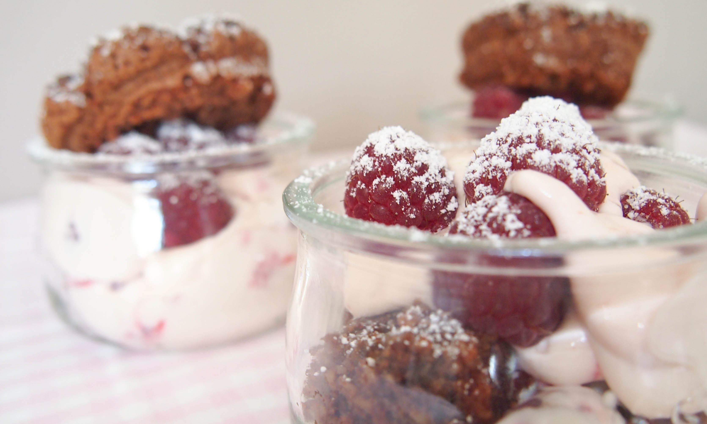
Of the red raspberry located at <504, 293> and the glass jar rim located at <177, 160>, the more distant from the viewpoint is the glass jar rim.
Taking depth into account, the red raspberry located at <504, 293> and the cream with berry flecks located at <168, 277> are 0.115 m apart.
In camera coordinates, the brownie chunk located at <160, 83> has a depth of 0.249 m.
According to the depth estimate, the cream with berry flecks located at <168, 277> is 0.235 m from the camera.
